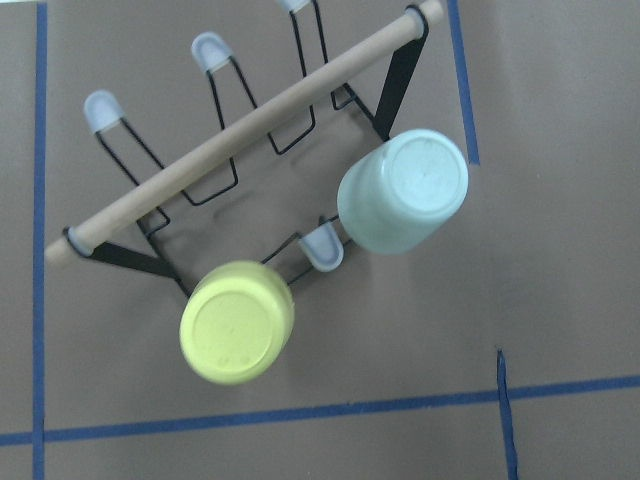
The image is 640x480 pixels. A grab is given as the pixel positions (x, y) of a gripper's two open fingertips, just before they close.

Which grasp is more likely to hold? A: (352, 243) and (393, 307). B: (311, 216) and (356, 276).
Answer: B

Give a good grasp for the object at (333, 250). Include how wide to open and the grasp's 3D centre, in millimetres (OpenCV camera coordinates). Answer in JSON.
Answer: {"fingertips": [[293, 271], [350, 237]], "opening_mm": 45, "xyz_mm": [1, 8, 312]}

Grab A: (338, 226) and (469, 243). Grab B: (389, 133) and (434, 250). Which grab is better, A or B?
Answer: B

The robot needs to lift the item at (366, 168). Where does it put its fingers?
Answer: [[348, 153], [449, 239]]

